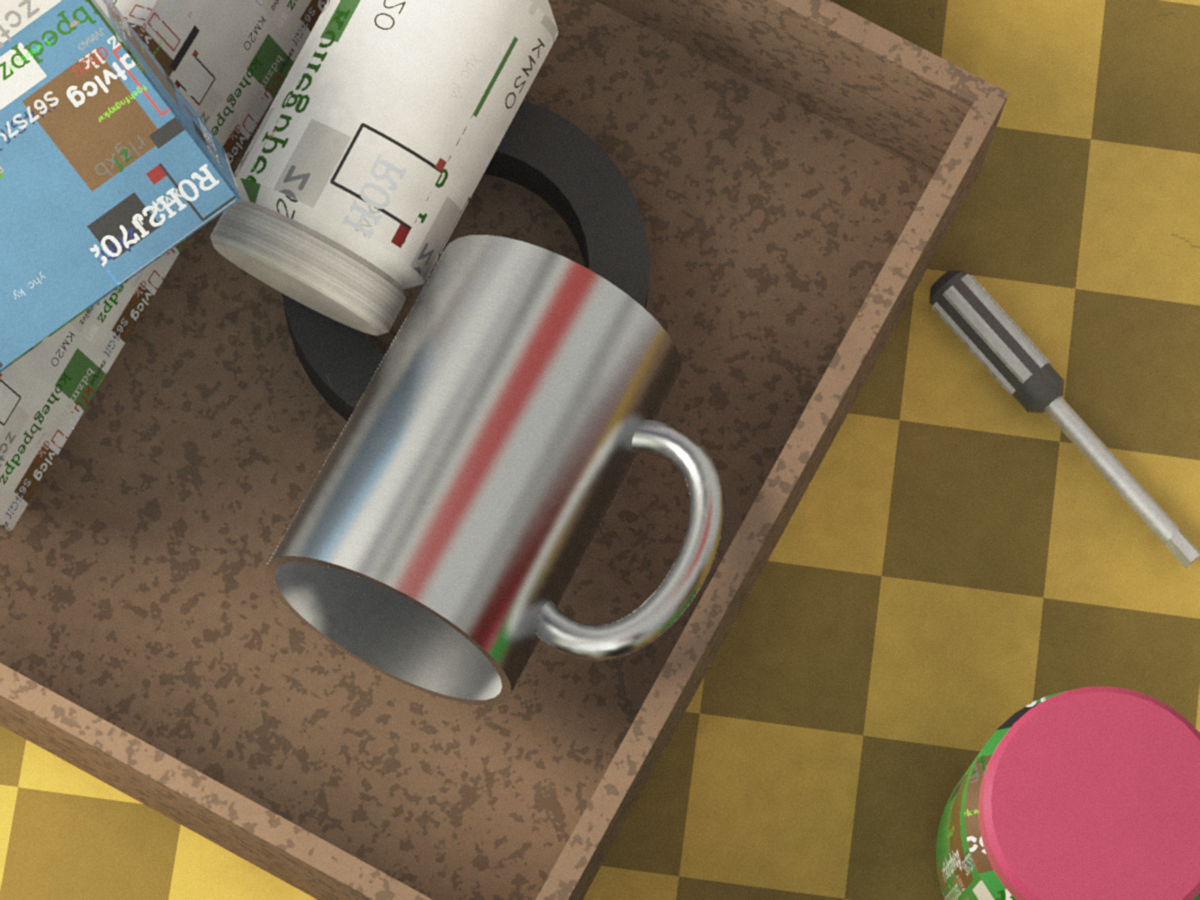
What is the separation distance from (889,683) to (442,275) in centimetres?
19.2

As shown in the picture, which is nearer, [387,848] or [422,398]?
[422,398]

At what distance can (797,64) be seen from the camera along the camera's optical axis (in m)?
1.15

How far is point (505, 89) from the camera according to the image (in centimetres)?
109.9

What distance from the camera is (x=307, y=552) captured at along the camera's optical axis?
1.03m

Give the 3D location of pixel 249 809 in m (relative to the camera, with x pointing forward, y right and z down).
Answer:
(1.049, -0.098, 0.101)

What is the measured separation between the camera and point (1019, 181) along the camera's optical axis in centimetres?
118.3

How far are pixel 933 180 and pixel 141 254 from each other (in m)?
0.24

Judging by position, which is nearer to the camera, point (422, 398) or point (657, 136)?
point (422, 398)

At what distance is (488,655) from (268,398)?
6.19 inches

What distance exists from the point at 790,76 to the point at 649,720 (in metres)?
0.23

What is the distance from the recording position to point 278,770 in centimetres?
112.5

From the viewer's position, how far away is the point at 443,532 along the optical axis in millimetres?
1029

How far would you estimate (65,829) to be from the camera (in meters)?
1.12

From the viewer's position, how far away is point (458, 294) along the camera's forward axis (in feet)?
3.49

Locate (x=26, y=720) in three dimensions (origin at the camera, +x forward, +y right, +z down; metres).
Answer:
(1.080, -0.166, 0.078)

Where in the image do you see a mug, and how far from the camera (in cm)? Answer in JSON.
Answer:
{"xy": [493, 477], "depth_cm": 103.8}
